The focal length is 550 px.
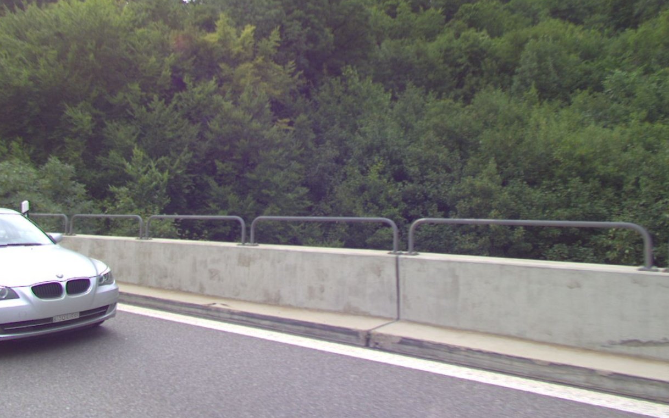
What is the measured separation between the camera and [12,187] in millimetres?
18924

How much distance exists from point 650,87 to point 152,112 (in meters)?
36.8

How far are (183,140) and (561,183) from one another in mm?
20579

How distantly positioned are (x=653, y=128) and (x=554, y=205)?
12.8m

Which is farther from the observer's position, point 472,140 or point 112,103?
point 472,140

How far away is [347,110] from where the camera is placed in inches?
1659

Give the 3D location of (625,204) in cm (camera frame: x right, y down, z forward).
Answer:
(1518, -29, 3137)

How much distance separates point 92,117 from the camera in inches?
1098

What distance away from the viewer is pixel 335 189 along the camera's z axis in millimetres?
35205

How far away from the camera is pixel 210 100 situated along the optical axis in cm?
3127

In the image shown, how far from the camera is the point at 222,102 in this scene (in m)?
31.6

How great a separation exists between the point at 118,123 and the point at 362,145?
15.4 meters

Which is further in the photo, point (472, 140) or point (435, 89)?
point (435, 89)

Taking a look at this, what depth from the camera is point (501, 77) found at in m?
58.4

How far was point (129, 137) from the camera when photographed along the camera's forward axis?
25.8 m

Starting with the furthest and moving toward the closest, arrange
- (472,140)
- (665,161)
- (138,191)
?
(472,140) → (665,161) → (138,191)

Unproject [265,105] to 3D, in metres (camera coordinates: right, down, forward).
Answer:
(-4.02, -5.78, 31.29)

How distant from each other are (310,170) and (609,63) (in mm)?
32057

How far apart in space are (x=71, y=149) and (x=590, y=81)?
45742 mm

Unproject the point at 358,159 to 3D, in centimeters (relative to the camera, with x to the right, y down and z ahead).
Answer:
(147, -311, 3565)

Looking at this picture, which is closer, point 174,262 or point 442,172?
point 174,262

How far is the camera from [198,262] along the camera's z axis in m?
7.90

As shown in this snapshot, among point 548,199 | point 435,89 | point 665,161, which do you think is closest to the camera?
point 548,199
